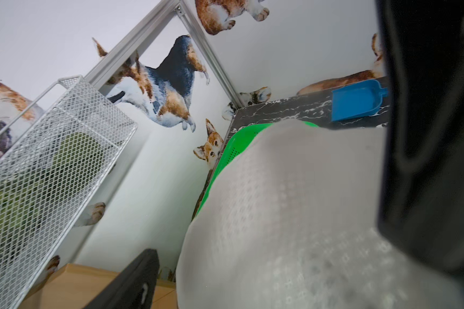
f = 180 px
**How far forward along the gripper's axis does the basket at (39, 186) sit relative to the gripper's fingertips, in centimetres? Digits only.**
13.0

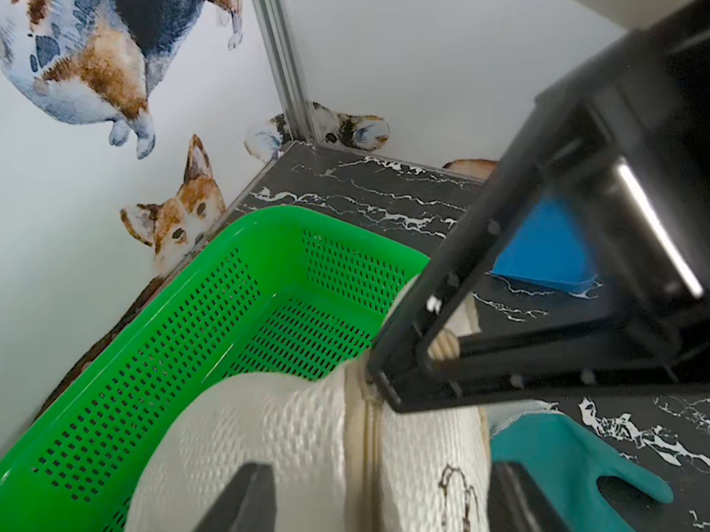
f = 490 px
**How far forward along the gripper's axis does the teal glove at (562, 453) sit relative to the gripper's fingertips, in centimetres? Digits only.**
22.5

